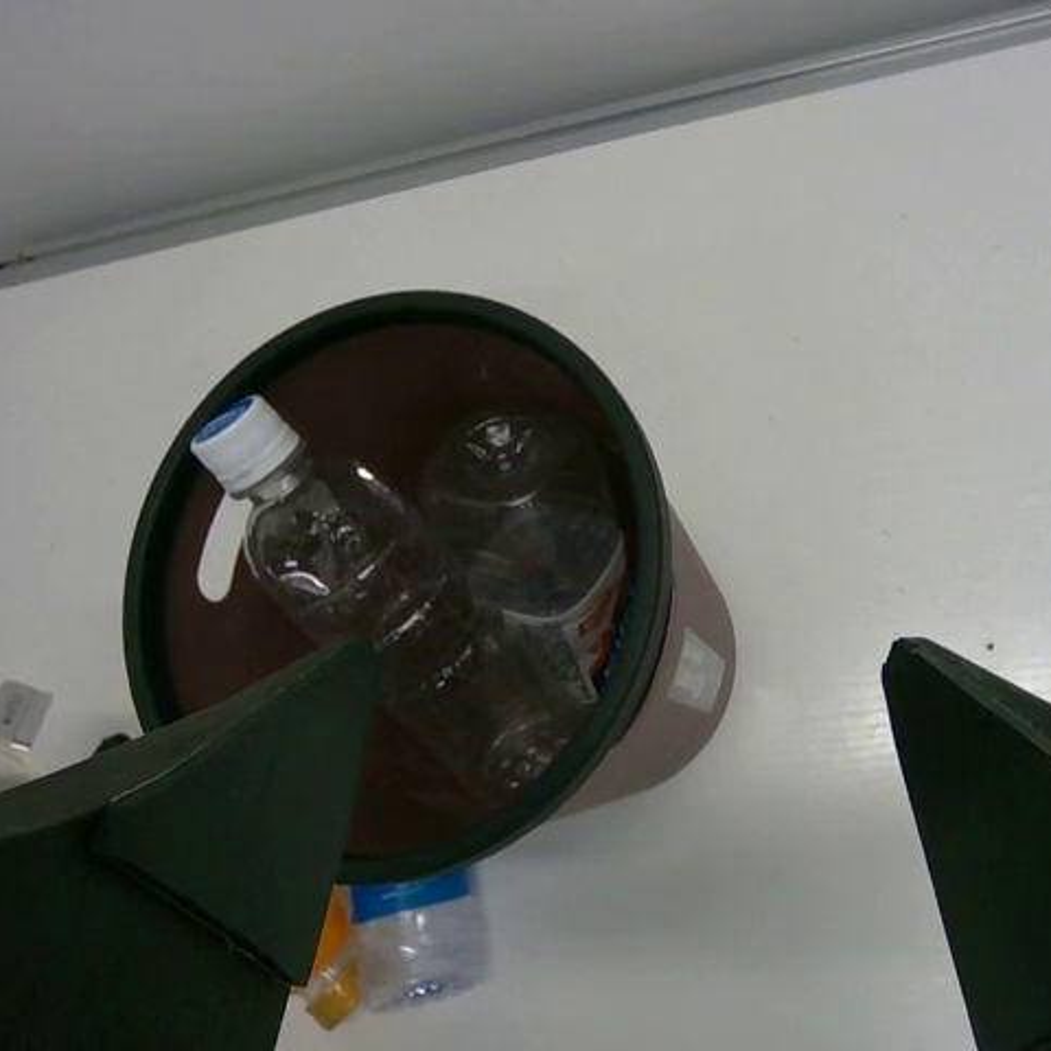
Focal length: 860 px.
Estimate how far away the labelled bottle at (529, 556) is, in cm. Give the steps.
Actual size ≈ 6.6 cm
Opposite edges: (474, 590), (611, 508)
Size in the image = √((611 − 474)² + (590 − 508)²) = 160 px
Depth = focal length × actual size / size in the image = 860 × 6.6 / 160 = 35.5 cm
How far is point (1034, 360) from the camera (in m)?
0.481
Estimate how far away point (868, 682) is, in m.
0.460
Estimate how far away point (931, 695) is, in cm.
12.8
